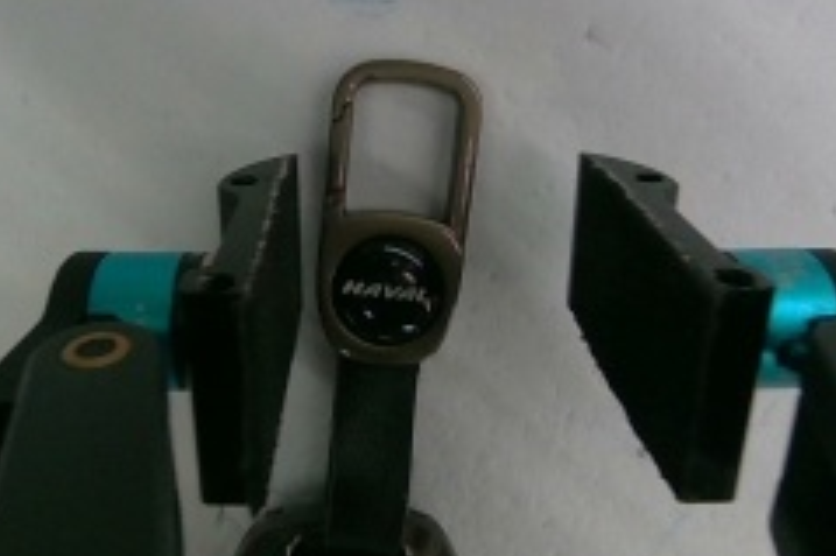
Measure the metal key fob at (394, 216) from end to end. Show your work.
True span ≈ 4.2 cm
Edge pixels: (376, 360), (413, 65)
Span in pixels = √((413 − 376)² + (360 − 65)²) = 297 px
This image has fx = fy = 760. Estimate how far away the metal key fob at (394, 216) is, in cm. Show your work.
Depth = focal length × true span / span in pixels = 760 × 4.2 / 297 = 10.7 cm
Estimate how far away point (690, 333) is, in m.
0.072
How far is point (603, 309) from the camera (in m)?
0.090
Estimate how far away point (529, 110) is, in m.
0.112
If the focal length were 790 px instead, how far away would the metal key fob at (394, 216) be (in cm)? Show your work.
Depth = focal length × true span / span in pixels = 790 × 4.2 / 297 = 11.2 cm
